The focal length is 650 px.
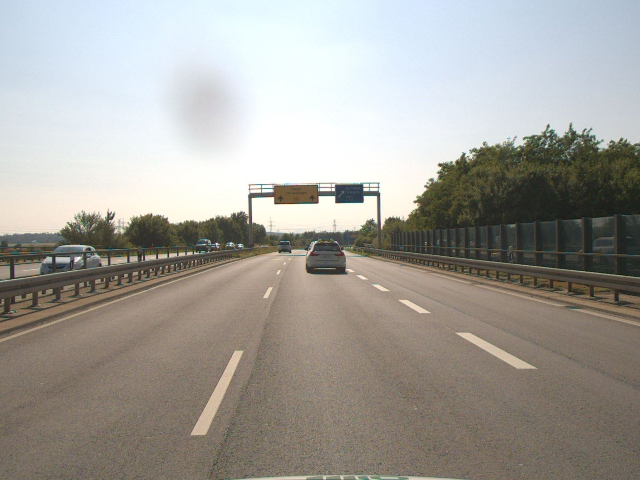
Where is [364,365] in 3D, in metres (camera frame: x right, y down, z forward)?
(0.55, 1.49, 8.03)

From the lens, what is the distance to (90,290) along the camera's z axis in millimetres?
18084

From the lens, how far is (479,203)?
58094 millimetres

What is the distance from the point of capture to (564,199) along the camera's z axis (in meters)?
57.1

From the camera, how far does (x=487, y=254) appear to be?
2945 cm

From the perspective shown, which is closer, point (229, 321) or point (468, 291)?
point (229, 321)

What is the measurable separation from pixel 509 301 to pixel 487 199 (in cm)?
4293

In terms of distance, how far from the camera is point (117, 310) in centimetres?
1418

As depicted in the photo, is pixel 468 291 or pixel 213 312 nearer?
pixel 213 312

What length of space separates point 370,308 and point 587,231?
8.59m

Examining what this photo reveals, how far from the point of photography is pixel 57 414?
575 cm

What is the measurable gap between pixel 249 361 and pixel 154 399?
7.14 feet

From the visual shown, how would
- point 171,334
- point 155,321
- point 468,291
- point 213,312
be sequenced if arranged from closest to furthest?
point 171,334 < point 155,321 < point 213,312 < point 468,291

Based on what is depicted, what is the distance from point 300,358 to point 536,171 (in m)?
53.0

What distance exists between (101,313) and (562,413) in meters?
10.4

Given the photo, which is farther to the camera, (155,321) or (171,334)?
(155,321)

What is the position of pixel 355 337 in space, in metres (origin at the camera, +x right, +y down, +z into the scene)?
(0.58, 1.51, 10.50)

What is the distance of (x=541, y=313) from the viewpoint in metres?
13.9

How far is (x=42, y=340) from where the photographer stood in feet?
32.5

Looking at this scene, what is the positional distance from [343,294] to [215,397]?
41.3 feet

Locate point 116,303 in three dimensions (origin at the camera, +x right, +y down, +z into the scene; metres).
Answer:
(-4.99, 1.48, 15.89)

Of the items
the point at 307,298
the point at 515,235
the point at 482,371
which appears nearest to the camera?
the point at 482,371

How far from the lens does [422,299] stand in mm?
17038
